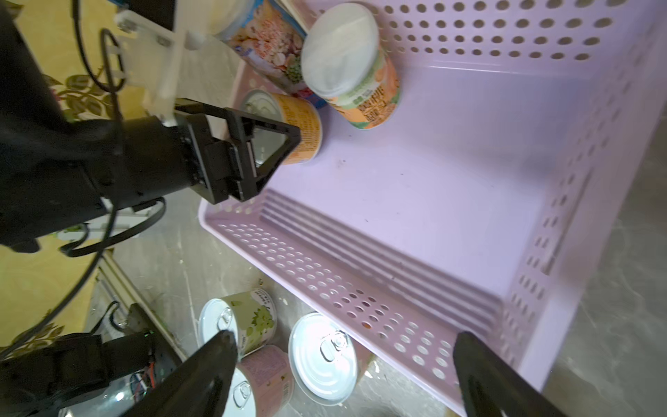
[request] Before approaching the pink can at pixel [262, 379], how far must I move horizontally and vertically to be lined up (cm)?
[reply] 9.2 left, then 20.3 down
[request] How far forward until the jaws are level with the pink can at pixel [262, 379] (cm)? Digits only.
[reply] 10.0
